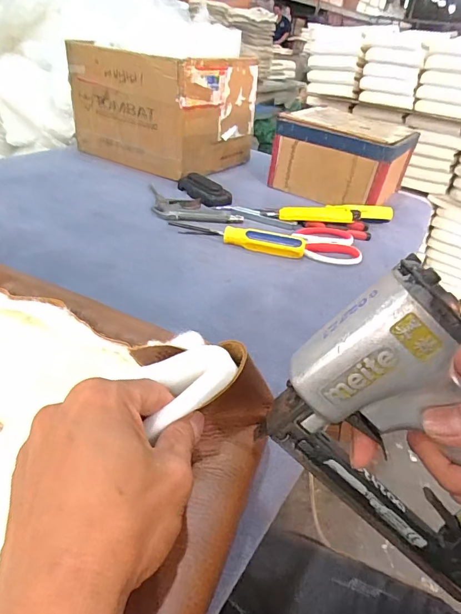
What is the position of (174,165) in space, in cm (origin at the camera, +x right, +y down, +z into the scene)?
(-10.1, -25.3, 72.5)

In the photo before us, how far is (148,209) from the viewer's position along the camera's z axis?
0.631 m

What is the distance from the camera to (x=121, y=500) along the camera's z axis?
157 mm

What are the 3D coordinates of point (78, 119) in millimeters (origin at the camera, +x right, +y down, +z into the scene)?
(-312, -385, 830)

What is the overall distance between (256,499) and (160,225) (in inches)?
16.56

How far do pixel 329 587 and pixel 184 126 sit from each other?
27.30 inches

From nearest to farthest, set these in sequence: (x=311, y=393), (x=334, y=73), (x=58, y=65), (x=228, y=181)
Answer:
(x=311, y=393) → (x=228, y=181) → (x=58, y=65) → (x=334, y=73)

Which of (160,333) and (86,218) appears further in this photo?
(86,218)

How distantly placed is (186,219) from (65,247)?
187 mm

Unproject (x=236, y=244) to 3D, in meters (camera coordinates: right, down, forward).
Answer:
(0.009, -0.089, 0.575)

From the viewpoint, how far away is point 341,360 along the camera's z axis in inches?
8.16

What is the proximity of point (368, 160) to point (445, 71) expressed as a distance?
1070mm

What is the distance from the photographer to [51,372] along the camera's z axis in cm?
29.4

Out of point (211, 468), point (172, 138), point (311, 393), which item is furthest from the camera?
point (172, 138)

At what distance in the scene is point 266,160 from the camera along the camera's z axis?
0.959 metres

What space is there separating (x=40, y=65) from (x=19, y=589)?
62.82 inches

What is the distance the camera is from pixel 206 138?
759mm

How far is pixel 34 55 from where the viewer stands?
1359 millimetres

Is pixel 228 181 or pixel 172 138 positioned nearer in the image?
pixel 172 138

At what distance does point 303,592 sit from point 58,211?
0.587m

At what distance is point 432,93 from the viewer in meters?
1.449

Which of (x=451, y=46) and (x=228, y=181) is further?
(x=451, y=46)

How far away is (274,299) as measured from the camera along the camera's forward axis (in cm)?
48.5
